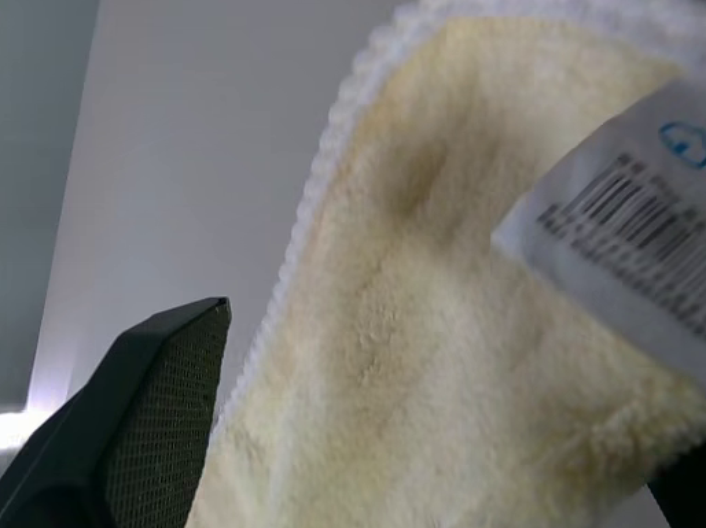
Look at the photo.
Input: Estimate the distance between the camera and the white label at (668, 237).
[A] 129 millimetres
[B] 28 millimetres
[C] 274 millimetres
[D] 60 millimetres
Output: D
Input: Is the camera more than 120 millimetres away from point (675, 316)?
[A] Yes
[B] No
Output: B
Input: camera to the towel at (455, 342) distance pls
[A] 208 millimetres
[B] 427 millimetres
[C] 101 millimetres
[D] 49 millimetres
Output: C
